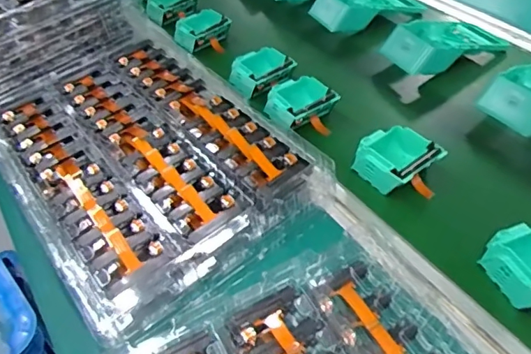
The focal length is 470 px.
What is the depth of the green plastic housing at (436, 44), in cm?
70.1
